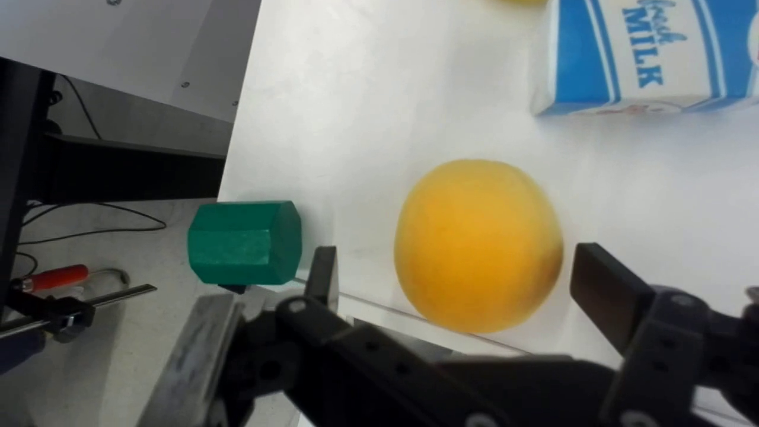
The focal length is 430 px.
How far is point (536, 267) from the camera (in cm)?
16.1
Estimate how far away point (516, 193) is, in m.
0.164
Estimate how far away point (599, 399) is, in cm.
8.5
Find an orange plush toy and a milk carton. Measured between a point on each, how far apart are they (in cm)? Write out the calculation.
Orange plush toy: pixel (478, 243), depth ~ 15.9 cm
Milk carton: pixel (653, 54), depth ~ 14.7 cm
Gap across the image ~ 8.6 cm
Depth gap = 15.9 - 14.7 = 1.2 cm
Total distance = sqrt(gap across the image**2 + depth gap**2) = sqrt(8.6**2 + 1.2**2) = 8.7 cm
